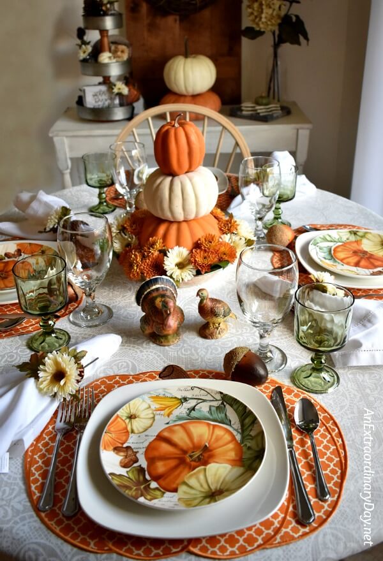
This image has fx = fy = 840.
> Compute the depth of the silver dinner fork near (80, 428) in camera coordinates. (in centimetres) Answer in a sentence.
Along the camera's viewing axis, the silver dinner fork near (80, 428) is 110.0 centimetres out.
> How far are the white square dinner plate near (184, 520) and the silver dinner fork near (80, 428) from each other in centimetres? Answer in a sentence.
The silver dinner fork near (80, 428) lies at a distance from the white square dinner plate near (184, 520) of about 21.0 centimetres.
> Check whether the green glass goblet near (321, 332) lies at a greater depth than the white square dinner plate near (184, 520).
Yep.
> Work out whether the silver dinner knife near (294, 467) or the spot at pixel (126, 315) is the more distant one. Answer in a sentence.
Of the pair the silver dinner knife near (294, 467) and the spot at pixel (126, 315), the one farther out is the spot at pixel (126, 315).
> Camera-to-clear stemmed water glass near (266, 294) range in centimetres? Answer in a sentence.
The distance from the camera to the clear stemmed water glass near (266, 294) comes out to 118.7 centimetres.
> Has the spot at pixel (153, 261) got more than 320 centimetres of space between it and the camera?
Nope.
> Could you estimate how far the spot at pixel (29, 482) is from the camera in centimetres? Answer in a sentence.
From the viewpoint of this photo, the spot at pixel (29, 482) is 103.0 centimetres away.
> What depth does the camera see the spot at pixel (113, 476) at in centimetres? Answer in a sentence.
The spot at pixel (113, 476) is at a depth of 99.6 centimetres.
